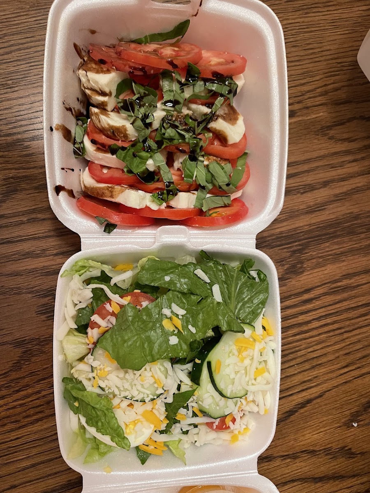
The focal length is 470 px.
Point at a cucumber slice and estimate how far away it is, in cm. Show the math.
Position in the image: (131, 378)
Edges: (91, 353), (163, 390)
Span in the image = √((163 - 91)² + (390 - 353)²) = 81 px
Real span ≈ 6.0 cm
Distance from the camera = focal length × real span / span in the image = 470 × 6.0 / 81 = 34.8 cm
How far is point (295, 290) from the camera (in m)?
0.445
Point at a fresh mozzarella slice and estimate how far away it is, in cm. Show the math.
Position in the image: (112, 160)
Edges: (85, 150), (166, 160)
Span in the image = √((166 - 85)² + (160 - 150)²) = 82 px
Real span ≈ 6.4 cm
Distance from the camera = focal length × real span / span in the image = 470 × 6.4 / 82 = 36.7 cm
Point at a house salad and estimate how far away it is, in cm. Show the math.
Position in the image: (165, 354)
Edges: (64, 390), (267, 320)
Span in the image = √((267 - 64)² + (390 - 320)²) = 215 px
Real span ≈ 16.4 cm
Distance from the camera = focal length × real span / span in the image = 470 × 16.4 / 215 = 35.9 cm
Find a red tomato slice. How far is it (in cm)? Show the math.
Position in the image: (160, 54)
Edges: (115, 51), (201, 56)
Span in the image = √((201 - 115)² + (56 - 51)²) = 86 px
Real span ≈ 6.5 cm
Distance from the camera = focal length × real span / span in the image = 470 × 6.5 / 86 = 35.5 cm
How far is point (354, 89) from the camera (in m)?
0.459
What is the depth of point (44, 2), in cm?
41.4
